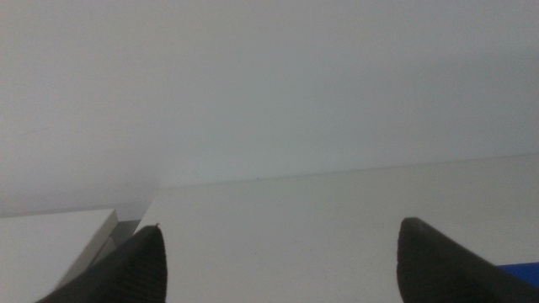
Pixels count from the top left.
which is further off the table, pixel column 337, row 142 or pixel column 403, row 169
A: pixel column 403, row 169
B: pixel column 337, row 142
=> B
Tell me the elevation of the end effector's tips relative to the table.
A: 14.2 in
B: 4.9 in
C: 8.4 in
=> C
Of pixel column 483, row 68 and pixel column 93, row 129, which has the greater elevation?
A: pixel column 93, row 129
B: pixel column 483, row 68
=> B
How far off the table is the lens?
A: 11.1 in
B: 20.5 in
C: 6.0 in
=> A
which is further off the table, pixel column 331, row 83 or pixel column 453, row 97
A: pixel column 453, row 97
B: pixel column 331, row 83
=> B
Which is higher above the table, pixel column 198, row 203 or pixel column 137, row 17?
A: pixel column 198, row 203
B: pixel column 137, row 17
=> B
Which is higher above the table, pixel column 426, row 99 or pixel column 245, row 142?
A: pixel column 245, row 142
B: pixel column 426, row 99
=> B
